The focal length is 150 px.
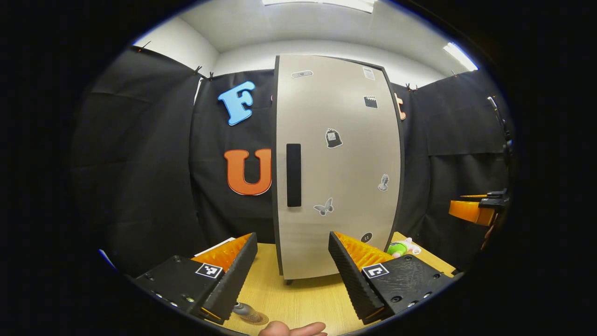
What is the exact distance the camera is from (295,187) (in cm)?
32.9

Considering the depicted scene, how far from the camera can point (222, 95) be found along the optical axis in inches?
32.67

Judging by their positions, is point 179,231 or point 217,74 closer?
point 179,231

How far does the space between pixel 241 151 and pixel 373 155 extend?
72.7 centimetres

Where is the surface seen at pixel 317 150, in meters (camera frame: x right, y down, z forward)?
(0.045, -0.049, 0.327)

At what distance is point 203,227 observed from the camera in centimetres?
81.4

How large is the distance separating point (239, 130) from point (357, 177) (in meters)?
0.77

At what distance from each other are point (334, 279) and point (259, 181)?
703mm

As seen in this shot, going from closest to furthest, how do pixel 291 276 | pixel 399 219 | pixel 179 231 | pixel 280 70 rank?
pixel 280 70
pixel 291 276
pixel 179 231
pixel 399 219

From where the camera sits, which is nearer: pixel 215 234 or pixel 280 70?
pixel 280 70

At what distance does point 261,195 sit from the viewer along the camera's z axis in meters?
0.84

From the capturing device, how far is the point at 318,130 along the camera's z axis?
0.32m

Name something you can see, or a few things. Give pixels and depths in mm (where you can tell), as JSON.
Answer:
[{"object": "wooden table", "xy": [298, 298]}, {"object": "round coaster", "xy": [256, 320]}, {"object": "cabinet", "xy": [336, 168], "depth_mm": 334}, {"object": "green toy", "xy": [400, 248], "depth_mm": 476}, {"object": "black vertical handle", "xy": [294, 175], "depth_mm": 326}]

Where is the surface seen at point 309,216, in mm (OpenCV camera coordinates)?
(30, 126, 337)

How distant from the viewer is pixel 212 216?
826mm

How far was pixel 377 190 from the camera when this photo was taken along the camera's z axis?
349 mm

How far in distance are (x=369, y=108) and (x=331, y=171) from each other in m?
0.22

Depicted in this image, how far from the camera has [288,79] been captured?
0.31 m
